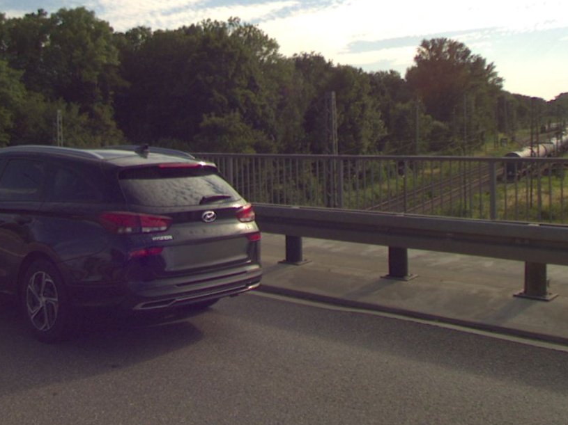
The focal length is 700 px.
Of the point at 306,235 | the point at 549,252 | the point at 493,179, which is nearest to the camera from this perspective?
the point at 549,252

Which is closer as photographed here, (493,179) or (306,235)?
(306,235)

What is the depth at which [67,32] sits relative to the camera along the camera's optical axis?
2984 inches

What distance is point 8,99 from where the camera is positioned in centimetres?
6113

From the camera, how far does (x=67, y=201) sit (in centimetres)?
515

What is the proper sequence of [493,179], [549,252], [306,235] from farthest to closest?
[493,179], [306,235], [549,252]

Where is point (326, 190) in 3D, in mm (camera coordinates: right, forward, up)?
(645, 11036, 354)

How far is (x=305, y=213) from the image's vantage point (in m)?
7.44

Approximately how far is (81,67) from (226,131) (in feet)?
74.2

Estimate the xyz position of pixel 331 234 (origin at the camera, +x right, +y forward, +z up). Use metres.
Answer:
(0.46, 7.25, -0.21)

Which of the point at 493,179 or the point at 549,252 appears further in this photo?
the point at 493,179

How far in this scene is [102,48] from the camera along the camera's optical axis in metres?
73.9

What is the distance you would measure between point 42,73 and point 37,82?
1832mm

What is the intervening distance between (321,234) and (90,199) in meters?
3.05

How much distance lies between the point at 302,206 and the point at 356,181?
8.77 ft

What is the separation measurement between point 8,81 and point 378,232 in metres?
62.9

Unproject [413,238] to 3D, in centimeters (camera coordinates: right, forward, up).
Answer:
(119, 672, -22)

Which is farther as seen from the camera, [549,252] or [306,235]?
[306,235]

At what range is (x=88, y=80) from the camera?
73637mm

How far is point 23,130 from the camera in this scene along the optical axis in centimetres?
6604

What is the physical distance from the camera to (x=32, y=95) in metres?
67.5

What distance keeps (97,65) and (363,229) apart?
71.3m

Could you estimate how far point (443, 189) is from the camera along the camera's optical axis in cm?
973
